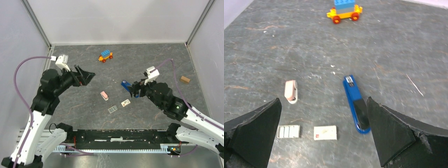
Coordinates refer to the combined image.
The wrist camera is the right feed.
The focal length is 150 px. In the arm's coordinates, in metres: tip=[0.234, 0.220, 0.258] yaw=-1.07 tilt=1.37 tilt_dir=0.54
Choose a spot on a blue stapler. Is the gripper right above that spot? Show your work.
Blue stapler: pixel (356, 103)
Where the gripper would land: (341, 137)
Offset right in the image ≈ 0.041 m
Offset up in the image ≈ 0.067 m
Image right, in the arm's axes = (cos(yaw), sin(yaw)) = (cos(-1.07), sin(-1.07)) = (0.480, -0.877)
Image up, in the arm's axes = (-sin(yaw), cos(yaw)) = (0.877, 0.480)
Move = offset right · image right + offset up · image up = 0.041 · (0.480, -0.877) + 0.067 · (0.877, 0.480) = (0.078, -0.004) m
New position = tip + move = (0.234, 0.220) + (0.078, -0.004) = (0.312, 0.216) m
Distance to move = √(0.078² + (-0.004)²) = 0.078 m
Lined up (within 0.02 m)? 0.078 ≥ 0.02, so no
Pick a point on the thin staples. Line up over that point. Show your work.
Thin staples: pixel (288, 131)
Where the gripper would land: (341, 137)
Offset right in the image ≈ -0.134 m
Offset up in the image ≈ 0.016 m
Image right, in the arm's axes = (cos(yaw), sin(yaw)) = (cos(-1.07), sin(-1.07)) = (0.480, -0.877)
Image up, in the arm's axes = (-sin(yaw), cos(yaw)) = (0.877, 0.480)
Move = offset right · image right + offset up · image up = -0.134 · (0.480, -0.877) + 0.016 · (0.877, 0.480) = (-0.050, 0.125) m
New position = tip + move = (0.234, 0.220) + (-0.050, 0.125) = (0.184, 0.345) m
Distance to move = √((-0.050)² + 0.125²) = 0.135 m
Already lined up (within 0.02 m)? 0.135 ≥ 0.02, so no
